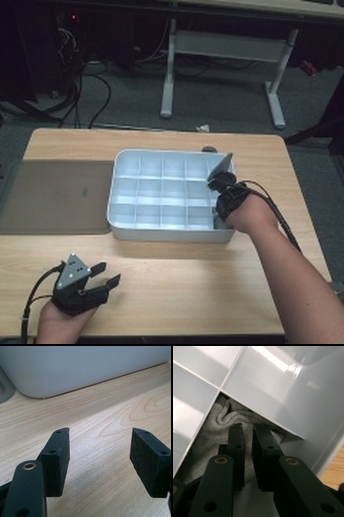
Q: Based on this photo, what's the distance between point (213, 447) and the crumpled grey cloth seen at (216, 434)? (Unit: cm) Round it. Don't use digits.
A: One centimetre
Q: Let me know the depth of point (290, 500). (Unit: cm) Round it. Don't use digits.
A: Six centimetres
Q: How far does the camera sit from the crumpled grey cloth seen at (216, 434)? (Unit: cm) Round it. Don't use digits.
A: Twelve centimetres
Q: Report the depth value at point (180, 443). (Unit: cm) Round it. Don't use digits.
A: Fourteen centimetres
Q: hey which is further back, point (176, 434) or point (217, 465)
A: Point (176, 434)
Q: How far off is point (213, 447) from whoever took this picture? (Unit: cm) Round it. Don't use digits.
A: Twelve centimetres
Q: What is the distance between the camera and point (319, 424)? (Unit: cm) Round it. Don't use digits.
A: Ten centimetres
